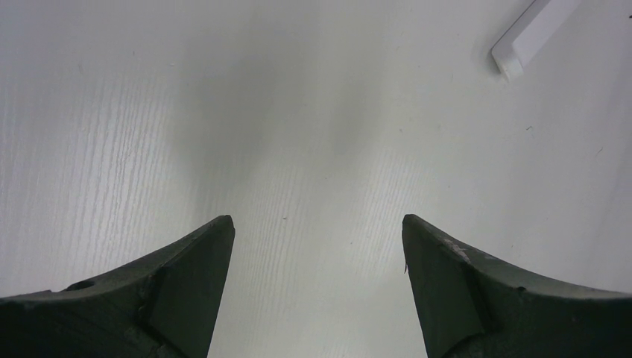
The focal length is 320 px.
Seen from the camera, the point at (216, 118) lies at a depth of 0.230 meters.
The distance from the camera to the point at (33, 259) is 0.207 meters.
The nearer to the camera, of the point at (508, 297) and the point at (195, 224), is the point at (508, 297).
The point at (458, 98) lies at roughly 0.304 meters from the camera.
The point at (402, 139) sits 0.290 meters from the camera.
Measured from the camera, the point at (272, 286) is 0.273 meters away.
